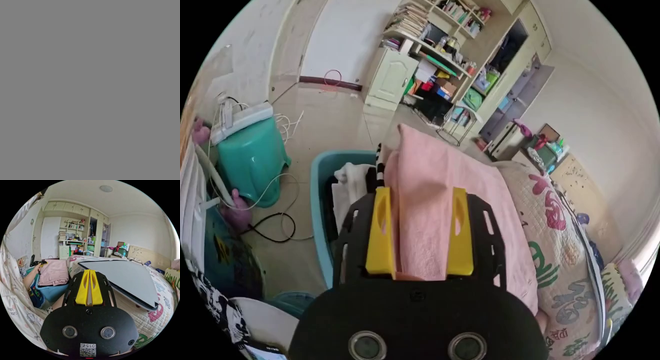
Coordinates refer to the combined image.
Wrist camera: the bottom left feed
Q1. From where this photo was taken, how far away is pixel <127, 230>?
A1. 75.0 in.

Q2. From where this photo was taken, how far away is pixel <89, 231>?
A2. 95.2 in.

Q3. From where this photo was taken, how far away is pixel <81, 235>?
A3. 107.3 in.

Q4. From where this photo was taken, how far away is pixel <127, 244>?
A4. 83.2 in.

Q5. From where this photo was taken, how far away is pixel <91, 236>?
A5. 105.4 in.

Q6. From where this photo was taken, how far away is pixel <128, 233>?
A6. 76.9 in.

